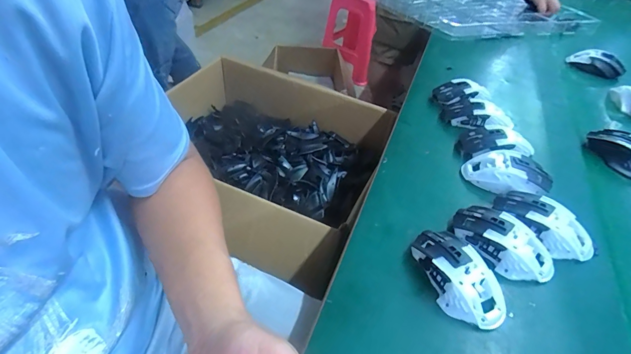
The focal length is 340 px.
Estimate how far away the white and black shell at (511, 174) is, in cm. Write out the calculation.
Edges: (460, 173), (550, 176)
True size ≈ 13.0 cm
Apparent size = √((550 − 460)² + (176 − 173)²) = 90 px
Distance from the camera = focal length × true size / apparent size = 340 × 13.0 / 90 = 49.1 cm
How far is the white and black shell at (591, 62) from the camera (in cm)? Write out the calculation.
Edges: (569, 56), (624, 74)
True size ≈ 13.2 cm
Apparent size = √((624 − 569)² + (74 − 56)²) = 58 px
Distance from the camera = focal length × true size / apparent size = 340 × 13.2 / 58 = 77.4 cm
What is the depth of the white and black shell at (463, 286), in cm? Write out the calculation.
Edges: (435, 231), (487, 330)
True size ≈ 12.2 cm
Apparent size = √((487 − 435)² + (330 − 231)²) = 112 px
Distance from the camera = focal length × true size / apparent size = 340 × 12.2 / 112 = 37.0 cm
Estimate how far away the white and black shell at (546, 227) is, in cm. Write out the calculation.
Edges: (509, 191), (589, 259)
True size ≈ 13.2 cm
Apparent size = √((589 − 509)² + (259 − 191)²) = 105 px
Distance from the camera = focal length × true size / apparent size = 340 × 13.2 / 105 = 42.7 cm
